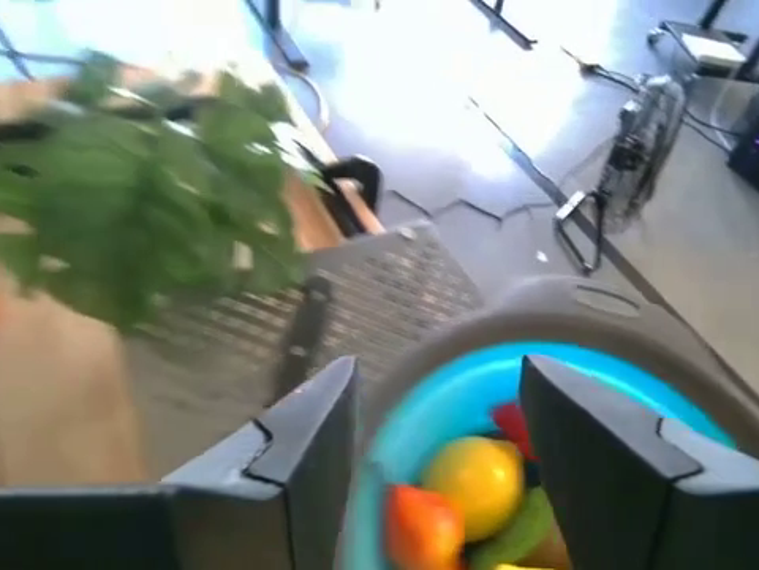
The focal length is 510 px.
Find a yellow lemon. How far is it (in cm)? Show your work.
Position in the image: (475, 469)
Opposite edges: (451, 443), (509, 516)
Apparent span = sqrt((509 - 451)^2 + (516 - 443)^2) = 93 px
True span ≈ 3.9 cm
Depth = focal length * true span / apparent span = 510 * 3.9 / 93 = 21.4 cm
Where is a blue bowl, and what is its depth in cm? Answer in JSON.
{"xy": [443, 412], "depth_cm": 23.0}
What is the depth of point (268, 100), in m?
0.328
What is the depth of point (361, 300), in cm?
31.9
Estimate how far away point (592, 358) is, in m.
0.244
